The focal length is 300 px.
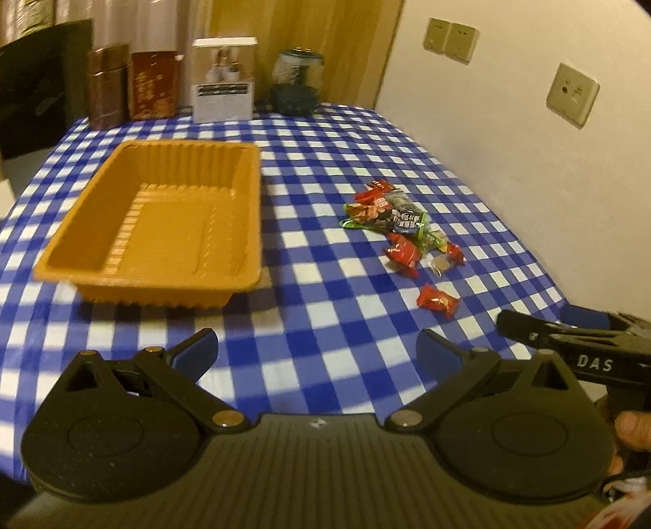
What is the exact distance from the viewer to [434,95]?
2.043 ft

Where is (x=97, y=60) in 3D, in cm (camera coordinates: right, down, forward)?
(-46.6, -41.6, 41.0)

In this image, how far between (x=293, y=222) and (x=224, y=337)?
188mm

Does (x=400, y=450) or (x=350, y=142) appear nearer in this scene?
(x=400, y=450)

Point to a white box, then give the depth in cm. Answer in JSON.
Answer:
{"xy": [223, 79], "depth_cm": 54.3}

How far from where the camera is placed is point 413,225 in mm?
383

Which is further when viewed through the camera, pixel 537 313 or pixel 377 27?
pixel 377 27

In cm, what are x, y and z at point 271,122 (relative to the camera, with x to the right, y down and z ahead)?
(-10.2, -30.5, 63.9)

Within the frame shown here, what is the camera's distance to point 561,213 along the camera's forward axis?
38.6 cm

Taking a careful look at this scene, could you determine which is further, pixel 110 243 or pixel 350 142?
pixel 350 142

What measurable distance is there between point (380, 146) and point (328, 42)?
1.125ft

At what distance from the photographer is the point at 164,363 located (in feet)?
0.266

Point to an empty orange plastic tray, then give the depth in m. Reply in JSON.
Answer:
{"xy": [162, 219], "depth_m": 0.357}

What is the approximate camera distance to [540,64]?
34.3 cm

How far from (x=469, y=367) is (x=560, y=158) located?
50.5 centimetres

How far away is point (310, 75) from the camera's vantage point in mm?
626

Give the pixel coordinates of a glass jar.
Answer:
(296, 83)

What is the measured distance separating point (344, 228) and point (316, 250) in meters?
0.063

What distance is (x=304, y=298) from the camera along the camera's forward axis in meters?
0.309

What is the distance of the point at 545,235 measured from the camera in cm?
42.5
